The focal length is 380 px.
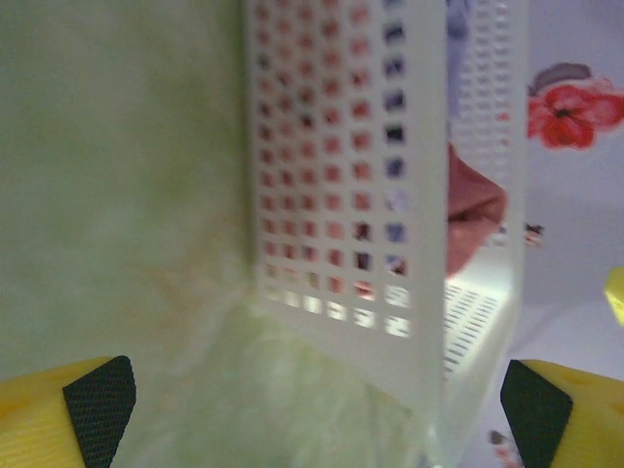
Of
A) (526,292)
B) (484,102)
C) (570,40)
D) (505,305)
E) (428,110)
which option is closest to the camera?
(428,110)

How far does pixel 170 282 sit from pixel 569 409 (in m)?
0.14

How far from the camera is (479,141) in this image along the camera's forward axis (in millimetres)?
336

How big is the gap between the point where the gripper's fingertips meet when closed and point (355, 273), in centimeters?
4.9

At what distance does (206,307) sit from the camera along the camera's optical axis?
17.5cm

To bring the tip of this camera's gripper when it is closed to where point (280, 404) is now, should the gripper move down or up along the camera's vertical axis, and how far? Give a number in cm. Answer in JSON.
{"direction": "down", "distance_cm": 6.9}

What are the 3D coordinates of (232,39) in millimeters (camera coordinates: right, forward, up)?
(-38, 184, 94)

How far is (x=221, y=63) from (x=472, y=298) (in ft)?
0.77

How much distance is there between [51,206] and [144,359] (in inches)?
2.64

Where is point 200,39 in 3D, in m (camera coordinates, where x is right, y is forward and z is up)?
(-0.049, 0.168, 0.086)

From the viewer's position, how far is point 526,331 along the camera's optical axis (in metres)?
0.46

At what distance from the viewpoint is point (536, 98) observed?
1.303 ft

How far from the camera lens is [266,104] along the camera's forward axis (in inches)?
6.83

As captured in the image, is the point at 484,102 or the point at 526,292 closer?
the point at 484,102

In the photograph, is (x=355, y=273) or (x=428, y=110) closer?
(x=428, y=110)

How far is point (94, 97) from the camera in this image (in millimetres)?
131

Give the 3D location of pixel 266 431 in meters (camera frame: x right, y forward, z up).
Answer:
(-0.025, 0.213, -0.110)

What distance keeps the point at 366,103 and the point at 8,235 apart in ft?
0.39

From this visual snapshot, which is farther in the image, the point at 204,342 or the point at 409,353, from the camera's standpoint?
the point at 204,342

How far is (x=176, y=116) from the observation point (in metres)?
0.16

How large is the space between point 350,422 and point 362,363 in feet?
0.61

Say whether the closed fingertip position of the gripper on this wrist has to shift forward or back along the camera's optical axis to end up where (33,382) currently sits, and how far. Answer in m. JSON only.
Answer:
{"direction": "back", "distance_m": 0.019}

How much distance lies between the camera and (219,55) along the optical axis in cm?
17.8

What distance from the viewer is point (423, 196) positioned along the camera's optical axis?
11.4 cm

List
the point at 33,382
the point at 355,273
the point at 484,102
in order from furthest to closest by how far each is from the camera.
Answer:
the point at 484,102 > the point at 355,273 > the point at 33,382

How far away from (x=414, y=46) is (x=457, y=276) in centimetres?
24.7

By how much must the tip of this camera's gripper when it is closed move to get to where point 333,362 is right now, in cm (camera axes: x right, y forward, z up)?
(1.5, 17.8, -6.2)
